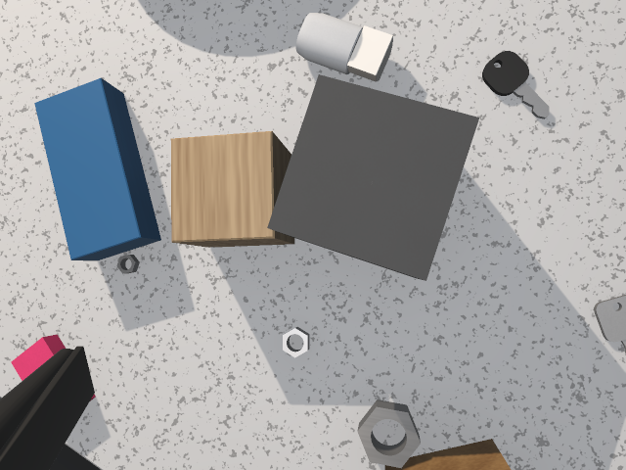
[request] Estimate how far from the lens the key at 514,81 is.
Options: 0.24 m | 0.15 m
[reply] 0.24 m
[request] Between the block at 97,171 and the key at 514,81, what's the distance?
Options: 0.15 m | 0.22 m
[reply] 0.22 m
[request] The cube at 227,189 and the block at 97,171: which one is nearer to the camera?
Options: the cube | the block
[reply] the cube
